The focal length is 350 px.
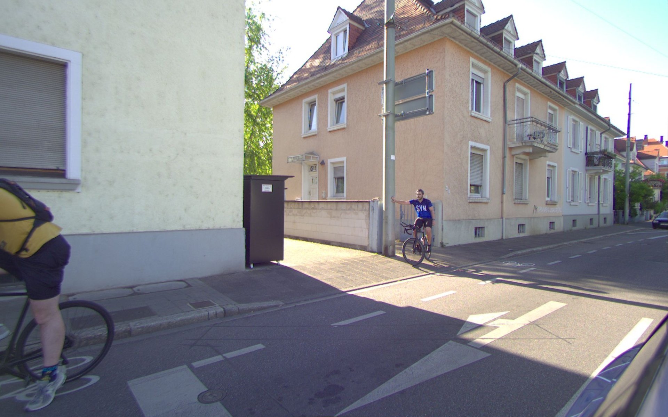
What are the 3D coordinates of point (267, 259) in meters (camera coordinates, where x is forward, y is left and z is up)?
(7.61, 1.38, -1.17)

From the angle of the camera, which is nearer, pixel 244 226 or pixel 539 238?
pixel 244 226

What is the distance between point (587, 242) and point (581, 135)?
35.3 ft

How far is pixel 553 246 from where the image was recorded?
522 inches

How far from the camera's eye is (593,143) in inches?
972

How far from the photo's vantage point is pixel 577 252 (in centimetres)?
1142

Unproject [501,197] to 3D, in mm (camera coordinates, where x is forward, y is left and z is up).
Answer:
(14996, -7472, 277)

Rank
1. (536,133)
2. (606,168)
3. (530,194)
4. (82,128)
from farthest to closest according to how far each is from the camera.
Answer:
(606,168)
(530,194)
(536,133)
(82,128)

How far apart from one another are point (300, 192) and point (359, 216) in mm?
8789

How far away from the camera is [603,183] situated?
25.7 m

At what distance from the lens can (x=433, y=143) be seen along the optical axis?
12452 millimetres

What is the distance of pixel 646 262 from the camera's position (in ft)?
31.2

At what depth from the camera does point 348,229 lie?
10870mm

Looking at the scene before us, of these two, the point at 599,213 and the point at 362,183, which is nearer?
the point at 362,183

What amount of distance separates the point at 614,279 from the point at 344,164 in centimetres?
1074

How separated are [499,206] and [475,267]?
721 cm

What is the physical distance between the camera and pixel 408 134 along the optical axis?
1327 centimetres

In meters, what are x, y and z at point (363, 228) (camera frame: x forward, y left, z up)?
(10.33, -1.02, -0.70)

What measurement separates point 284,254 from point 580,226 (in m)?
21.7

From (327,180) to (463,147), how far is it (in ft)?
22.0

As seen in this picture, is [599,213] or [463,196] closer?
[463,196]

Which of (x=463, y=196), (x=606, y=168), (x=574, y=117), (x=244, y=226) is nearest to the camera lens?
(x=244, y=226)

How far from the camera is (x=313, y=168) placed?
720 inches
